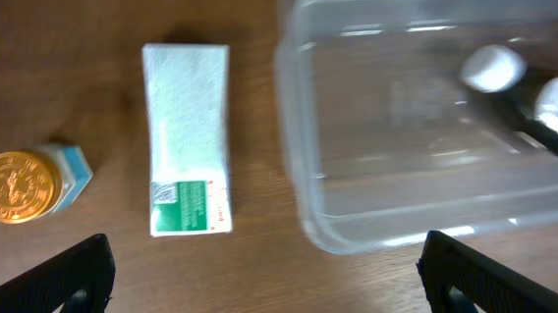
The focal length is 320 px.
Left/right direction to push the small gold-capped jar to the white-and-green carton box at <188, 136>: right.
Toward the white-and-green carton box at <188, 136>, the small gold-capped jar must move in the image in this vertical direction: up.
